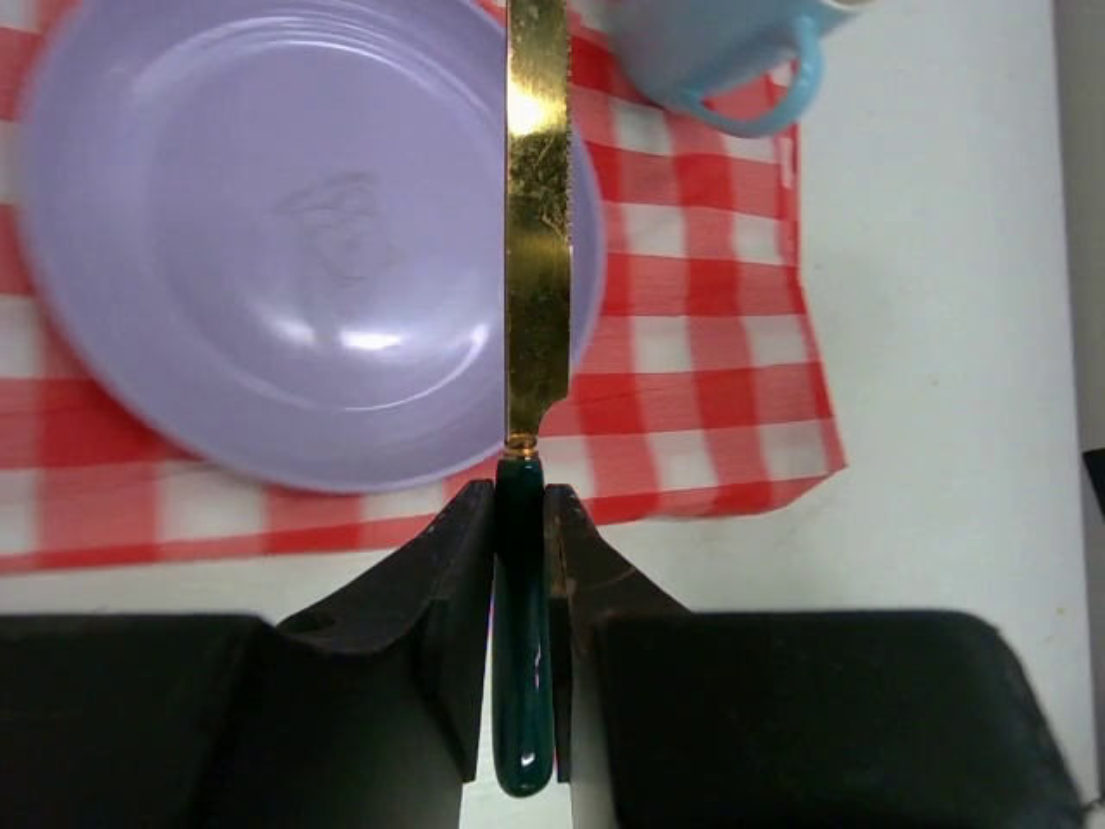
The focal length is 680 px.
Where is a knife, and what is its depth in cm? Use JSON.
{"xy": [539, 125], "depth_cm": 13.1}
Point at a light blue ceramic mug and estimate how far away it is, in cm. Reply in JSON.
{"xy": [684, 50], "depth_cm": 28.9}
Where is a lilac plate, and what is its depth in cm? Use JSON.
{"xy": [263, 180], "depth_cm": 24.2}
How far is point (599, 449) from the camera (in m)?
0.29
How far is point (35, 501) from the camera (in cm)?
20.3
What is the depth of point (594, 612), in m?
0.08
